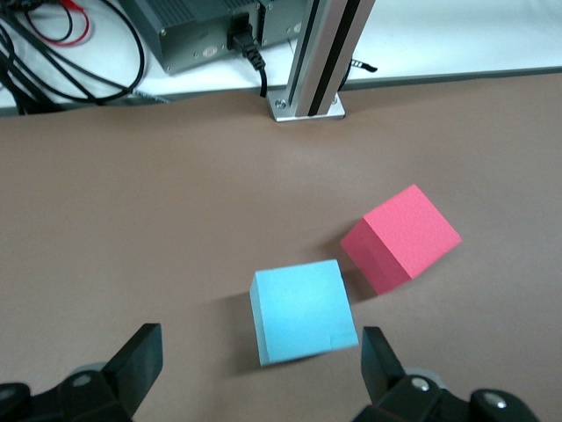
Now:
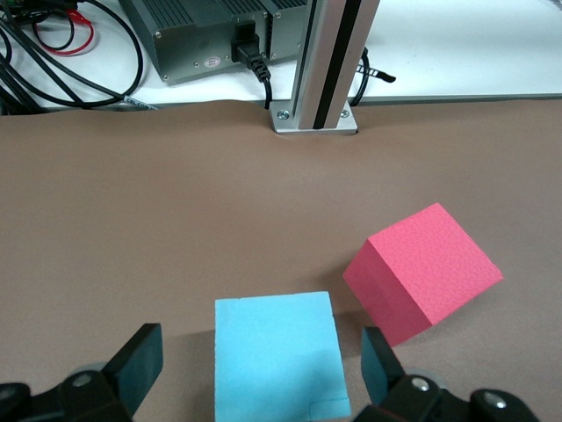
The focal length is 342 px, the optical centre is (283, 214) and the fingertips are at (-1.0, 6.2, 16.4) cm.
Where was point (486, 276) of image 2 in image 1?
[449, 240]
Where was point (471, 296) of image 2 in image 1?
[438, 256]
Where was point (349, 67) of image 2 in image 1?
[343, 62]
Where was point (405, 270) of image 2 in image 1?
[391, 239]
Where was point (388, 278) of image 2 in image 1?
[379, 246]
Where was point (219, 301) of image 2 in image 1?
[258, 272]
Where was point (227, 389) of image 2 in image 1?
[272, 333]
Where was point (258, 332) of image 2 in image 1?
[289, 294]
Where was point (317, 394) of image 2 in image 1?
[335, 333]
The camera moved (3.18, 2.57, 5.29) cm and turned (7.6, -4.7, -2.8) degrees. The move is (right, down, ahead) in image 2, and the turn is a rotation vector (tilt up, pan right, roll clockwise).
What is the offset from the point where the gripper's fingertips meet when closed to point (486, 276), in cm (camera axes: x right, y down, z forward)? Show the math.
In image 1: (449, 240)
Lens distortion: small
Without the rotation = (449, 240) rotated by (-7.6, 4.7, 2.8) degrees = (487, 298)
Disparity in y = 298 - 276 = 22 px
Pixels from centre = 298 - 214 = 84 px
Depth = (focal length * move down - pixels from centre * move ahead) / disparity = (342 * 2.57 - 84 * 5.29) / 22 = (878.94 - 444.36) / 22 = 434.58 / 22 = 19.8 cm
Right of the camera = (x - centre x) * depth / focal length = (486 - 283) * 19.8 / 342 = 11.8 cm
Down from the camera = (y - centre y) * depth / focal length = (276 - 214) * 19.8 / 342 = 3.6 cm
From the fingertips = (right, down, depth) - fingertips = (11.8, 3.6, 19.8) - (-1.0, 6.2, 16.4) = (12.8, -2.6, 3.4) cm
If I closed now, would that point be between the fingertips? no
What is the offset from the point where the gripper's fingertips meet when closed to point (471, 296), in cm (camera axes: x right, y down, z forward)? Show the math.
In image 1: (438, 256)
Lens distortion: small
Without the rotation = (438, 256) rotated by (-7.6, 4.7, 2.8) degrees = (475, 315)
Disparity in y = 315 - 296 = 19 px
Pixels from centre = 315 - 214 = 101 px
Depth = (focal length * move down - pixels from centre * move ahead) / disparity = (342 * 2.57 - 101 * 5.29) / 19 = (878.94 - 534.29) / 19 = 344.65 / 19 = 18.1 cm
Right of the camera = (x - centre x) * depth / focal length = (471 - 283) * 18.1 / 342 = 9.9 cm
Down from the camera = (y - centre y) * depth / focal length = (296 - 214) * 18.1 / 342 = 4.3 cm
From the fingertips = (right, down, depth) - fingertips = (9.9, 4.3, 18.1) - (-1.0, 6.2, 16.4) = (10.9, -1.9, 1.7) cm
If I closed now, would that point be between the fingertips? no
